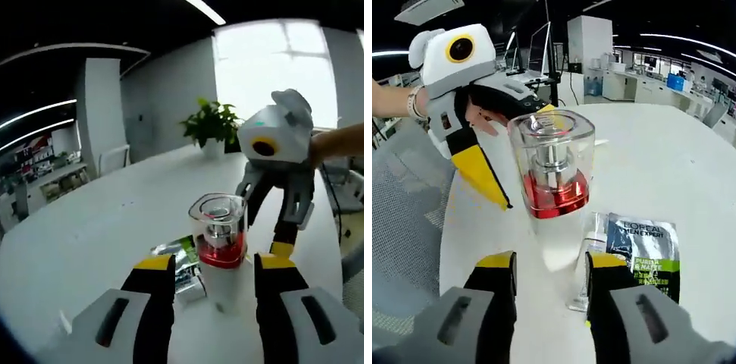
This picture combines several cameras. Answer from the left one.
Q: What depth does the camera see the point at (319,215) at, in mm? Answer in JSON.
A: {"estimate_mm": 281}
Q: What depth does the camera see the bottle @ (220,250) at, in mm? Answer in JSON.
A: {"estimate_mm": 109}
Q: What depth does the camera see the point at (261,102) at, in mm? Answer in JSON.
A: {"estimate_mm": 1832}
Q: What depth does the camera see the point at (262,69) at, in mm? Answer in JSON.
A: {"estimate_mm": 1624}
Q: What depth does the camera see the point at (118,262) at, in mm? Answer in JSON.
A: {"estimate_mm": 280}
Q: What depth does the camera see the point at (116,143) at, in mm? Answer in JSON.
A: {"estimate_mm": 2548}
